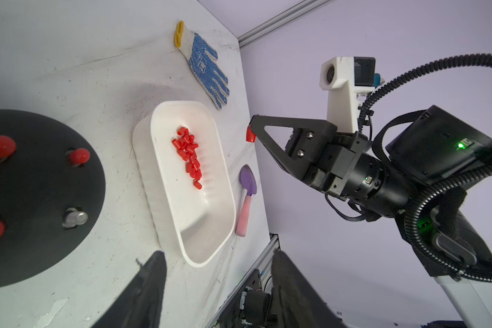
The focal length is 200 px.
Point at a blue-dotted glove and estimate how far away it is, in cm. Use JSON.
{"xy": [200, 55], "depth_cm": 50.0}
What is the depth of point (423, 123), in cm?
20.1
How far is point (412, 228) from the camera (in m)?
0.22
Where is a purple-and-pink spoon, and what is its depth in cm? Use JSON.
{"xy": [247, 176], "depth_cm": 59.0}
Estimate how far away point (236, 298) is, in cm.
45.6
